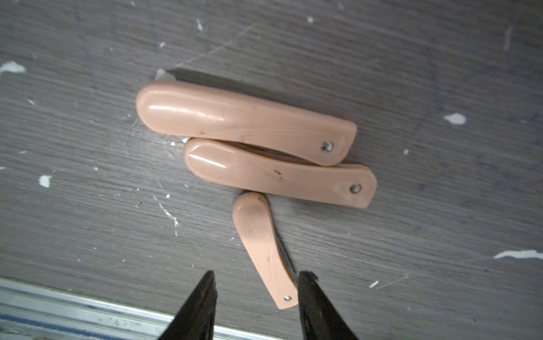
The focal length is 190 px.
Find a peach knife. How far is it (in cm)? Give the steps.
Location: (183, 109)
Endpoints: (136, 99), (352, 143)
Apparent size = √((352 - 136)² + (143 - 99)²) = 220 px
Physical size ≈ 9.5 cm
Depth = focal length × physical size / apparent size = 190 × 9.5 / 220 = 8.2 cm
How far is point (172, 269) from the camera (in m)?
0.149
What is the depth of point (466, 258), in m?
0.121
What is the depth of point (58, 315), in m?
0.193
